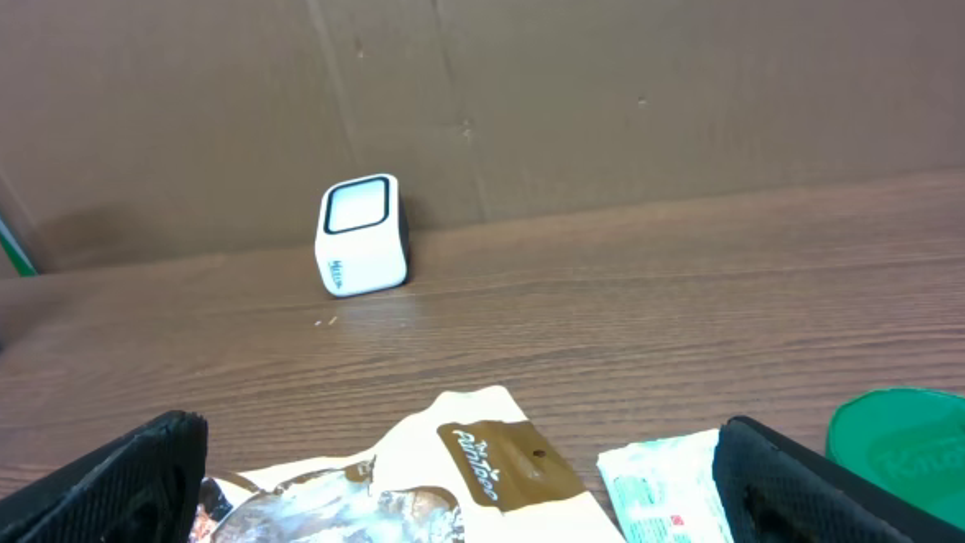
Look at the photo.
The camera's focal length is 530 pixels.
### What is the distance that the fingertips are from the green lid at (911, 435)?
approximately 18.4cm

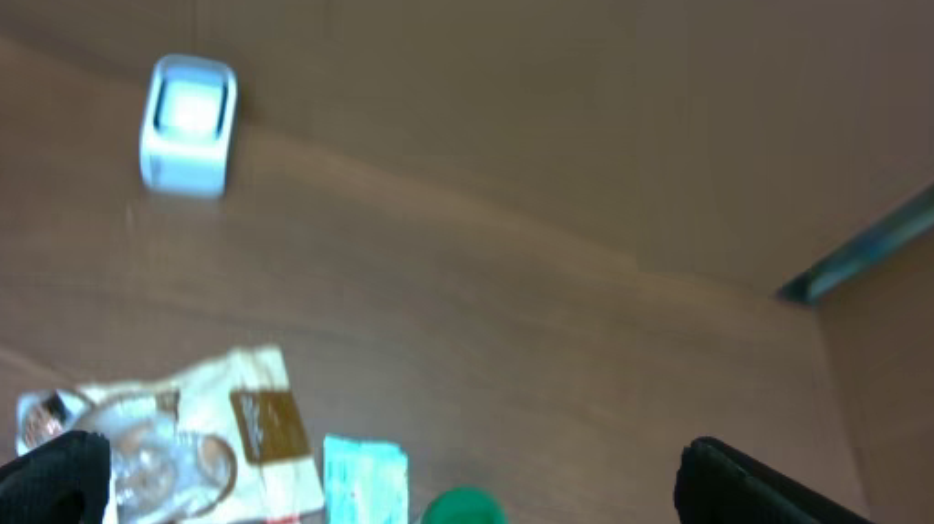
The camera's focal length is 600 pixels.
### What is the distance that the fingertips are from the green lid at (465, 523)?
approximately 40.5cm

